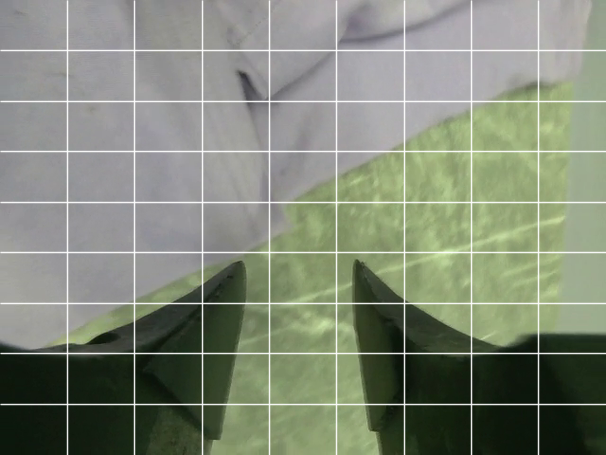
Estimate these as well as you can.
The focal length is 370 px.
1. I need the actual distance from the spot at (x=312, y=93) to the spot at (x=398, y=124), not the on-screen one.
About 0.061 m
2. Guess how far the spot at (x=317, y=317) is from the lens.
About 0.265 m
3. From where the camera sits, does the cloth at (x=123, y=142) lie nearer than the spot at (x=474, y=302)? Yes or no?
Yes
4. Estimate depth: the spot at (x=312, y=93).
About 0.210 m
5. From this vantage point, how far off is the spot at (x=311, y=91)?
About 0.209 m
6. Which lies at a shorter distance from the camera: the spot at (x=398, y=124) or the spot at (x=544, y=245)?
The spot at (x=398, y=124)
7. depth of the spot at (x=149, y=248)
About 0.197 m
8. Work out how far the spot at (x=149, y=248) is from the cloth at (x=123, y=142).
About 0.056 m
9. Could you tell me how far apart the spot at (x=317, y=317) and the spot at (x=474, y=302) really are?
About 0.169 m
